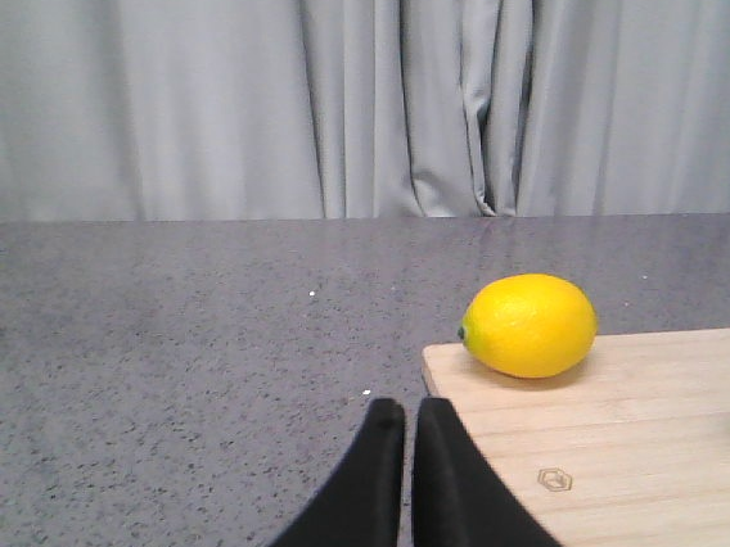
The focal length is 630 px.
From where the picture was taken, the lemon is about 37.3 cm away.
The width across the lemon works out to 7.8 cm.
